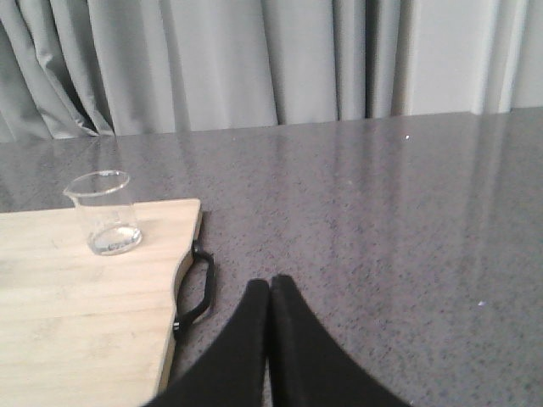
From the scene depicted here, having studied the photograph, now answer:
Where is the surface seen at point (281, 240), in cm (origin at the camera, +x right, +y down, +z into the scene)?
(0.7, 4.4, 39.6)

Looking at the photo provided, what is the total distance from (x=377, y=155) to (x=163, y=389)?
17.21 inches

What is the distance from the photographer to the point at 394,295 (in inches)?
12.42

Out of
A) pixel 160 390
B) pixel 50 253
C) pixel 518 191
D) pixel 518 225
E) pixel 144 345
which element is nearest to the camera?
pixel 160 390

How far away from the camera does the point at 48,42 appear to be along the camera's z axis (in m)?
0.660

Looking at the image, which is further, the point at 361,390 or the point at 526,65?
the point at 526,65

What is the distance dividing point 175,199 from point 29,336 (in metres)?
0.241

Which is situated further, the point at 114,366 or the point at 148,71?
the point at 148,71

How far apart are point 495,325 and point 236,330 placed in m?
0.258

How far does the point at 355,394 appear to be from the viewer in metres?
0.064

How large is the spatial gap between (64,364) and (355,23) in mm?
639

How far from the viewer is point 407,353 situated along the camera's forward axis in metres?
0.264

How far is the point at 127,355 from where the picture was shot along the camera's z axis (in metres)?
0.252

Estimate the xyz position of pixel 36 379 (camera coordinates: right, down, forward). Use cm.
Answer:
(-13.6, 10.6, 23.9)

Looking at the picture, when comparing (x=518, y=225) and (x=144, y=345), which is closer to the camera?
(x=144, y=345)

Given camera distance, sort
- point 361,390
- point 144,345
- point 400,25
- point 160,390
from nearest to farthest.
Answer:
point 361,390 < point 160,390 < point 144,345 < point 400,25

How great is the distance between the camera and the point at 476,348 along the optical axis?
264mm

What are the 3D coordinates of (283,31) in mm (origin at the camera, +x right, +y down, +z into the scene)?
(16, -275, 704)

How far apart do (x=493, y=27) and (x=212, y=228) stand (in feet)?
1.917

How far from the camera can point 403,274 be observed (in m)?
0.339

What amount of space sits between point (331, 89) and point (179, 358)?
1.872 ft

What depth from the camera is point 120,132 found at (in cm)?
74.9

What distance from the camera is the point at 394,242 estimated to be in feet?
1.256
